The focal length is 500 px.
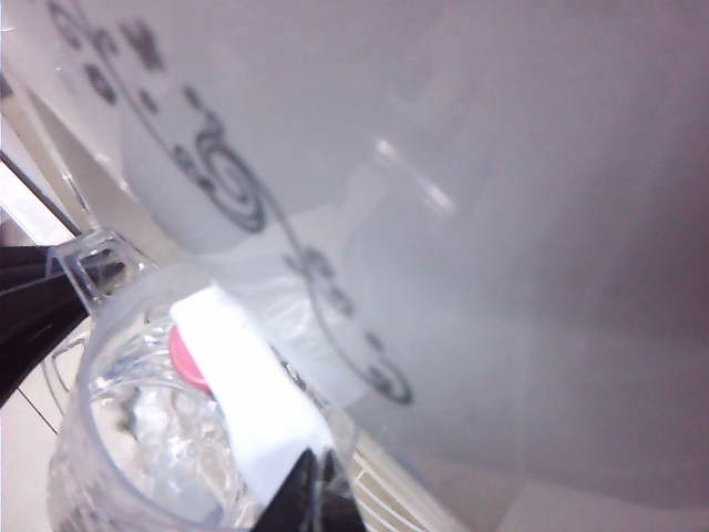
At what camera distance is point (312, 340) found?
7.4 centimetres

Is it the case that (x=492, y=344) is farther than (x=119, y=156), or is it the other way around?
(x=119, y=156)

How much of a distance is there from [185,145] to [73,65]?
2.7 cm

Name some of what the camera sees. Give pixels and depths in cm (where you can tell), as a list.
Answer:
- vertical switch (238, 382): 9.6 cm
- mug (123, 442)

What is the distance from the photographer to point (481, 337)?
4.5 cm

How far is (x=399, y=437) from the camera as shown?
2.93 inches

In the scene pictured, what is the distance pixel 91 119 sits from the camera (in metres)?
0.084

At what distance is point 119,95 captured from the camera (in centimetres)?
6.9

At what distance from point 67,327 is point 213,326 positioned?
0.082 metres

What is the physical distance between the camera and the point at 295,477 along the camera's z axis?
0.086 m

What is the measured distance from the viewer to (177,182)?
0.244ft

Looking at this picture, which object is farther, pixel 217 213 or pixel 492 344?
pixel 217 213

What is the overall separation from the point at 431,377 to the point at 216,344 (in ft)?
0.192

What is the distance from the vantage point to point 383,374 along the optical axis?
2.47 inches

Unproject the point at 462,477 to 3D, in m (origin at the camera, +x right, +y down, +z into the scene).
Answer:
(0.014, 0.029, 0.069)

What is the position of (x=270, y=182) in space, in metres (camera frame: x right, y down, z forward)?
(-0.009, -0.009, 0.053)

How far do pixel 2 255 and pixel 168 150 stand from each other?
11.1cm

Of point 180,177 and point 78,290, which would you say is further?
point 78,290
